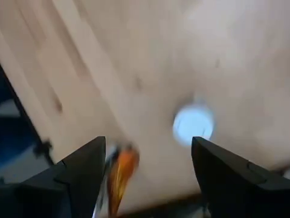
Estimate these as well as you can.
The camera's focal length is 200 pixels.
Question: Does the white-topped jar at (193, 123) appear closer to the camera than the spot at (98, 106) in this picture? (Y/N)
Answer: Y

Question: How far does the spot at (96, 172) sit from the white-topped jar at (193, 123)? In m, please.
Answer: 0.164 m

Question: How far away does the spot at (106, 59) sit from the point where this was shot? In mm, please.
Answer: 347 mm

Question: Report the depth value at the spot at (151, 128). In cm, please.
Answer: 35.3 cm

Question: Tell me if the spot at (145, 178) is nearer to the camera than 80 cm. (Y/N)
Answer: Y

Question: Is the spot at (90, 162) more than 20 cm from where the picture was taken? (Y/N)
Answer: N

